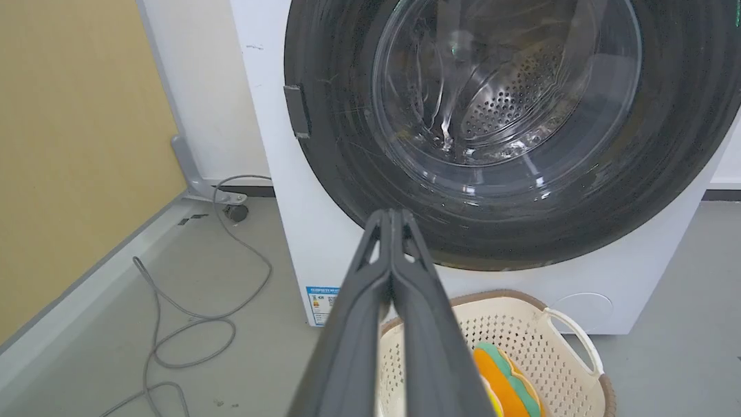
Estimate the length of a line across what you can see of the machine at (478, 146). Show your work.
Physical size ≈ 55.4 cm
Opposite edges: (265, 146), (723, 146)
Size in the image = 723 - 265 = 458 px
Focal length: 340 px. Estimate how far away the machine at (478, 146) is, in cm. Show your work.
Depth = focal length × physical size / size in the image = 340 × 55.4 / 458 = 41.1 cm
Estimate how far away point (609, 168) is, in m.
0.41
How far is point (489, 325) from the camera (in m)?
0.57
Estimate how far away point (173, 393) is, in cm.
60.1
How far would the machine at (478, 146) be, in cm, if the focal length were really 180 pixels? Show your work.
Depth = focal length × physical size / size in the image = 180 × 55.4 / 458 = 21.8 cm
